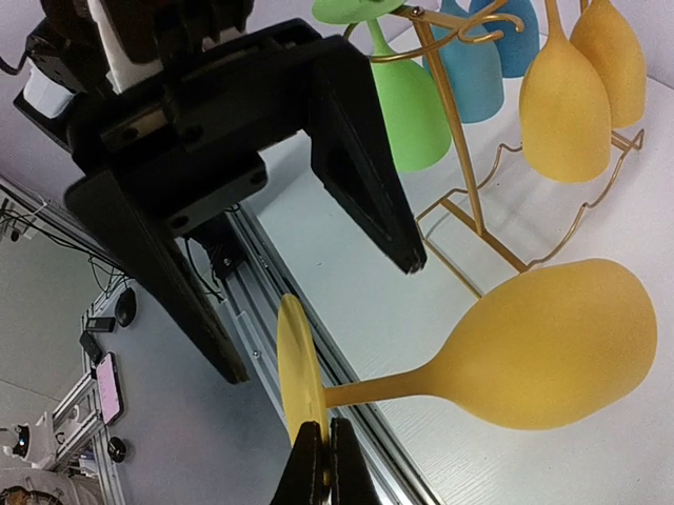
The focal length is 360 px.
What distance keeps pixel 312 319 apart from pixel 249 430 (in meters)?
0.192

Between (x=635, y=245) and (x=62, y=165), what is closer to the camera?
(x=635, y=245)

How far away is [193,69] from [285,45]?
36 millimetres

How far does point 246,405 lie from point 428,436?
0.871 ft

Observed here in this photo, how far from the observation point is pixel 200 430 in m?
0.511

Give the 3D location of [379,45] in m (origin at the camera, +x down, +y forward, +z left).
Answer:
(-0.157, 0.242, -0.037)

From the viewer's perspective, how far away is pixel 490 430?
33.9 centimetres

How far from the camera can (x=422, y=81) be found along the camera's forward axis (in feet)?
0.886

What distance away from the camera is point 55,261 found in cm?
78.9

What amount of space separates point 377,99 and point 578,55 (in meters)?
0.192

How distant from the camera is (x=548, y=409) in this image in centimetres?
11.3

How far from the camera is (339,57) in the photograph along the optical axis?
112mm

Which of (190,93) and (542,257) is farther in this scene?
(542,257)

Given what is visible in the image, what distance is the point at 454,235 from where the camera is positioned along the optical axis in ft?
1.568

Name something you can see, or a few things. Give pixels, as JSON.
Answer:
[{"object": "yellow plastic wine glass", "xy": [558, 347]}, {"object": "gold wire wine glass rack", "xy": [453, 116]}]

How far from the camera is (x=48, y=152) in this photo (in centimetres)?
58.5

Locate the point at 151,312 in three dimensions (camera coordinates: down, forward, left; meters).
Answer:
(0.130, 0.717, 0.389)

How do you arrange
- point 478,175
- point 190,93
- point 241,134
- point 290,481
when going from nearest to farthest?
point 290,481, point 190,93, point 241,134, point 478,175
